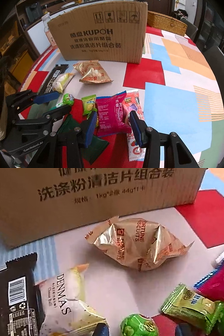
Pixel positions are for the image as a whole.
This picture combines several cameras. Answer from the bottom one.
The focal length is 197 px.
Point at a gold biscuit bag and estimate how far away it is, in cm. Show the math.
Location: (139, 243)
Endpoints: (122, 265), (150, 221)
Span in the image = sqrt((150 - 122)^2 + (265 - 221)^2) = 52 px
True span: about 4.4 cm
Depth = focal length * true span / span in the image = 197 * 4.4 / 52 = 16.7 cm
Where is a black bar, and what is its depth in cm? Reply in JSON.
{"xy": [11, 323], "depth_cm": 12.2}
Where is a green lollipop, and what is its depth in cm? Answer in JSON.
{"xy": [138, 328], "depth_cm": 12.1}
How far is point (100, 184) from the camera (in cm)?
16.4
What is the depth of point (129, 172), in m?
0.164
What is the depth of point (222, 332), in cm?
13.3
